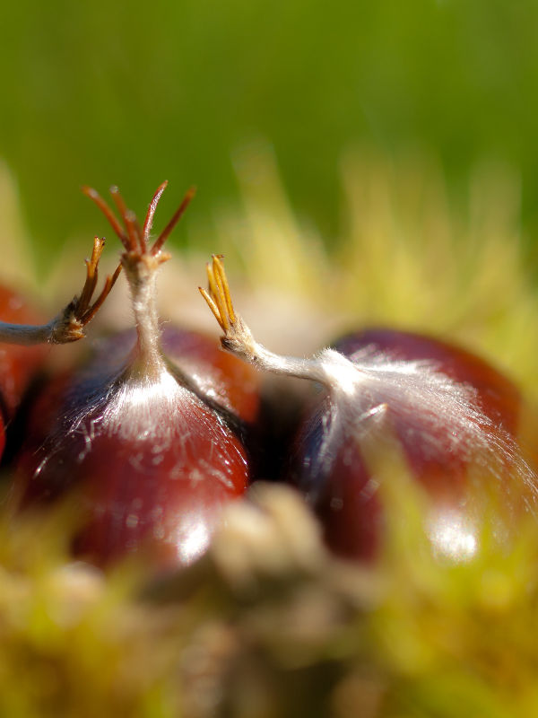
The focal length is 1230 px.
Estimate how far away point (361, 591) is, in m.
0.103
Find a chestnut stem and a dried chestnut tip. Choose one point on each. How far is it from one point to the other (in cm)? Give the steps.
Chestnut stem: at (142, 270), depth ≈ 11.6 cm
Dried chestnut tip: at (132, 225), depth ≈ 11.3 cm
Difference in the image plane ≈ 0.4 cm
Depth difference = 11.6 − 11.3 = 0.3 cm
Total distance = √(difference in the image plane² + depth difference²) = √(0.4² + 0.3²) = 0.5 cm
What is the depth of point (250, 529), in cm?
10.9
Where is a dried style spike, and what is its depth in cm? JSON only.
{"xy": [245, 337], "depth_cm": 12.1}
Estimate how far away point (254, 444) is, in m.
0.131
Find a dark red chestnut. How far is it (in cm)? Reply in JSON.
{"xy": [144, 425], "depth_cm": 12.1}
